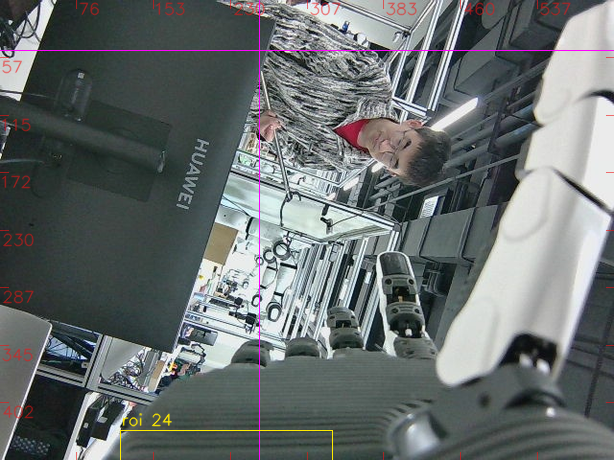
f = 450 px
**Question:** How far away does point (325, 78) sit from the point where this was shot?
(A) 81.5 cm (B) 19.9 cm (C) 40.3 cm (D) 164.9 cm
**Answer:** D

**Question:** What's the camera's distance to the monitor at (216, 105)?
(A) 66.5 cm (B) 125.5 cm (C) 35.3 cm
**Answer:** A

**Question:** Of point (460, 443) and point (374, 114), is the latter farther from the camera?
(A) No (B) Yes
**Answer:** B

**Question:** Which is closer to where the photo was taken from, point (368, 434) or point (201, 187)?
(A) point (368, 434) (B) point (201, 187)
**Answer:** A

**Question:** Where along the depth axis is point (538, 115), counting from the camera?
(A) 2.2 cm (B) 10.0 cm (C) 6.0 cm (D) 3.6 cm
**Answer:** B

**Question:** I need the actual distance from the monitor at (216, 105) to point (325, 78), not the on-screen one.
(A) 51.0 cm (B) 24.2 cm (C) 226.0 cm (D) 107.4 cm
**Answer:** D

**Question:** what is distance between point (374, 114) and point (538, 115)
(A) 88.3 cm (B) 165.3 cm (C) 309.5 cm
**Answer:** B

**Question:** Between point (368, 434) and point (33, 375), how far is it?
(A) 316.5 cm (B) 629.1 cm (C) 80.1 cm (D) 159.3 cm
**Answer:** C

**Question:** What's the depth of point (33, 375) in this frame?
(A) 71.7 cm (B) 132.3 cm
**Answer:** A

